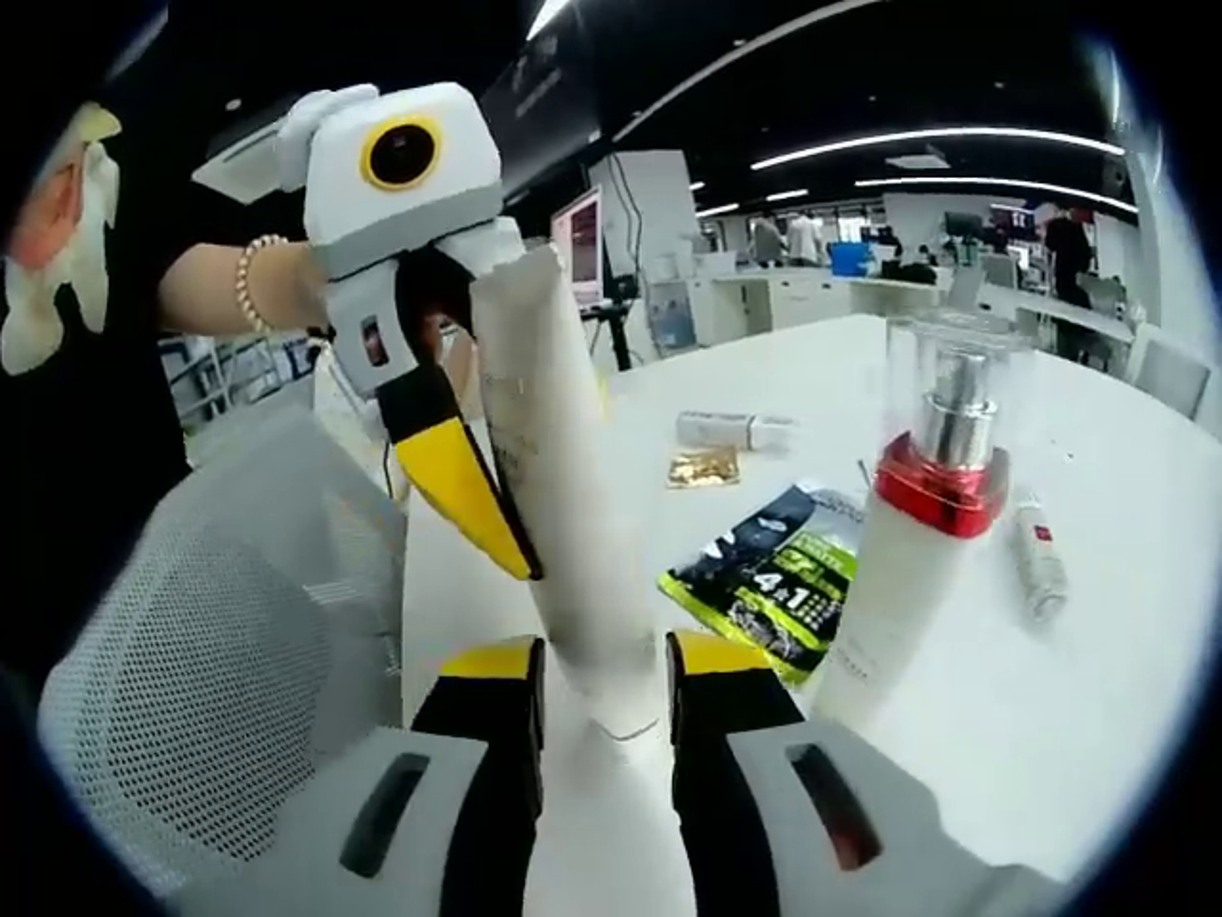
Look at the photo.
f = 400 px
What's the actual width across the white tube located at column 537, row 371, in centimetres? 2.4 cm
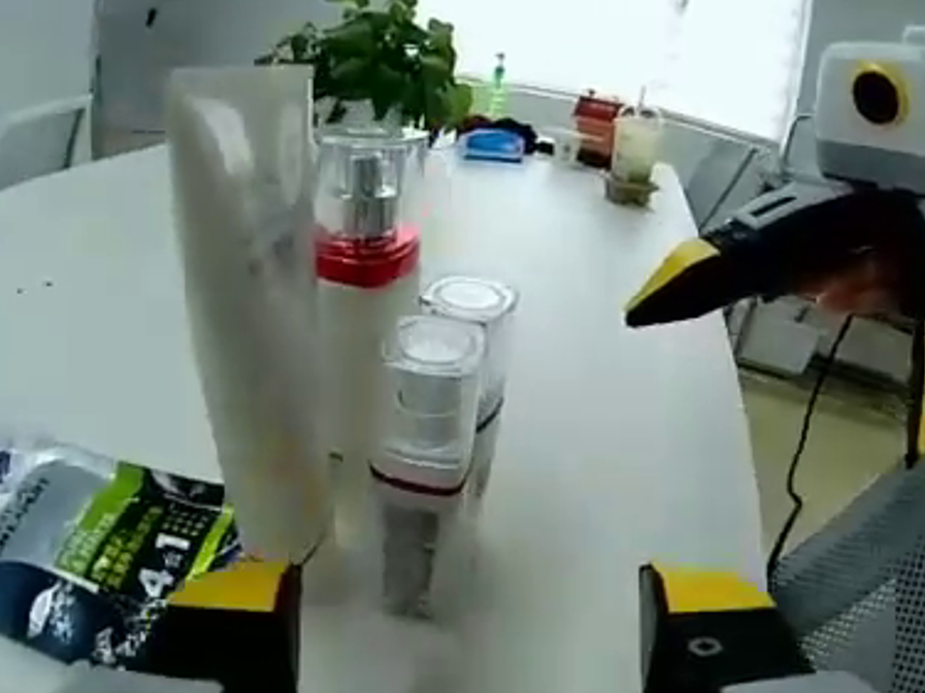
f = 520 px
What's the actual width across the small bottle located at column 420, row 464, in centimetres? 2.7 cm
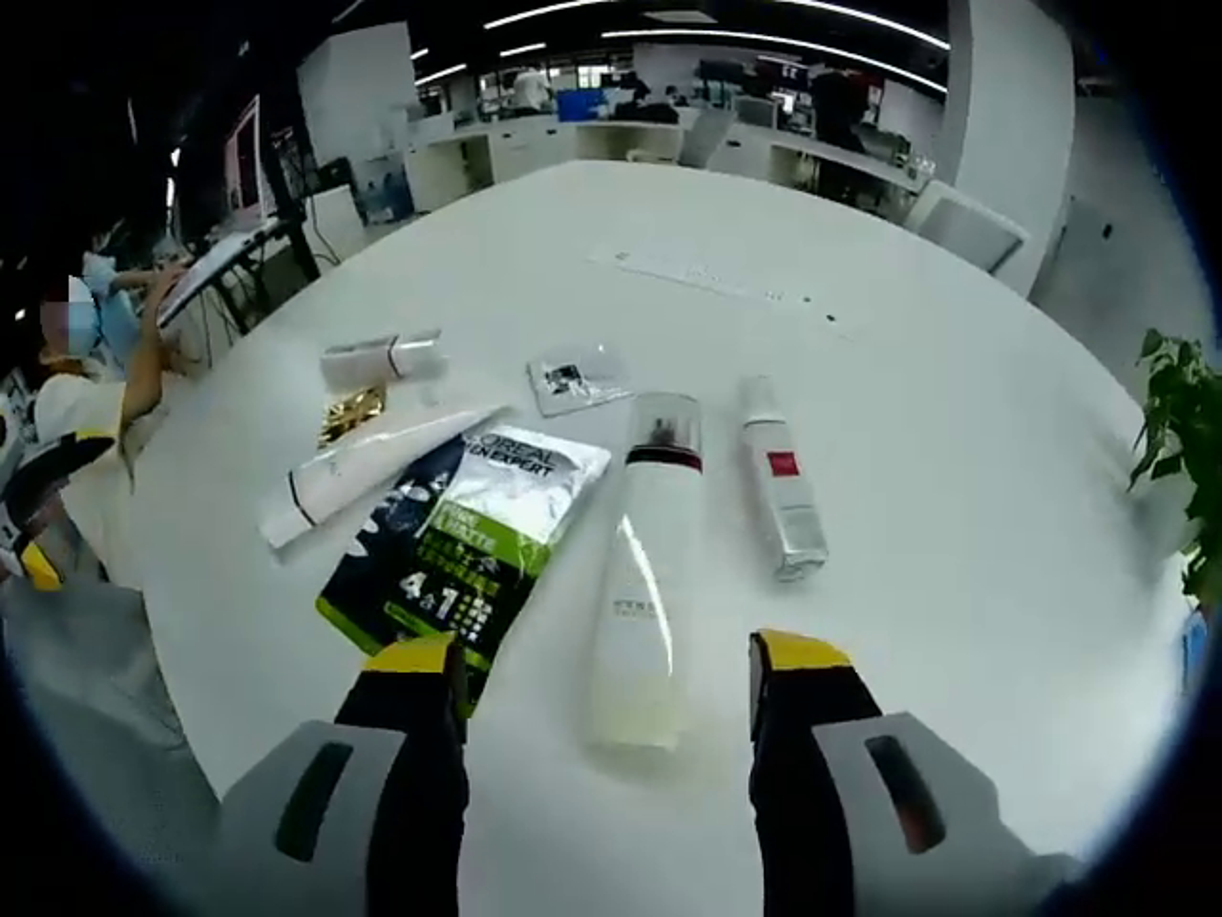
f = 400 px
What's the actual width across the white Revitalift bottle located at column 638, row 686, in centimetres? 3.5 cm
